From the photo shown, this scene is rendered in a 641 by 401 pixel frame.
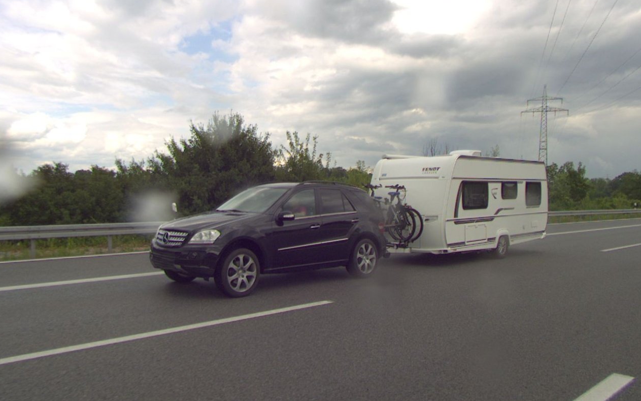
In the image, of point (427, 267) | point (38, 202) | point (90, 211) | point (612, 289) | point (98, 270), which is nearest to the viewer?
point (612, 289)

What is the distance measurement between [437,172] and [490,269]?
248 centimetres

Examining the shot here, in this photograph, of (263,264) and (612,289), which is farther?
(612,289)

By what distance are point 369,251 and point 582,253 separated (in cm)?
764

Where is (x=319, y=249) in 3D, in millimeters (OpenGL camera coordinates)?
(-21, -798, -8634)

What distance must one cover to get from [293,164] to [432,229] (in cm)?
1455

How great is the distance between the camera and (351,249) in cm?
930

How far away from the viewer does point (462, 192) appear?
38.4ft

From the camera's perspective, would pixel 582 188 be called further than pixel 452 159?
Yes

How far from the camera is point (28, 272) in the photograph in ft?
30.0

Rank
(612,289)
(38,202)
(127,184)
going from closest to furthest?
1. (612,289)
2. (38,202)
3. (127,184)

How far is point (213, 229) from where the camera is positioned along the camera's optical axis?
7668 millimetres

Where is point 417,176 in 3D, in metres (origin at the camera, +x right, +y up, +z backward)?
(2.30, 0.55, -12.29)

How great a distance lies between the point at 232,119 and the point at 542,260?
1535 centimetres

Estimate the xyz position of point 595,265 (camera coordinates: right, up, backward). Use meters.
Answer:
(6.08, -1.37, -11.86)

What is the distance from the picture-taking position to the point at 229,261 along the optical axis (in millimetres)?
7546

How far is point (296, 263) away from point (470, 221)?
208 inches

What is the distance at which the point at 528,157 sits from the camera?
14.0 m

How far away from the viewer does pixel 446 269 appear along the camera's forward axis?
1072cm

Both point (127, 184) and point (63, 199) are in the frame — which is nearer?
point (63, 199)

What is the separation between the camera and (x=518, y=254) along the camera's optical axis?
13792 mm

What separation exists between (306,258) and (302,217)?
71 cm

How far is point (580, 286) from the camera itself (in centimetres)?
879
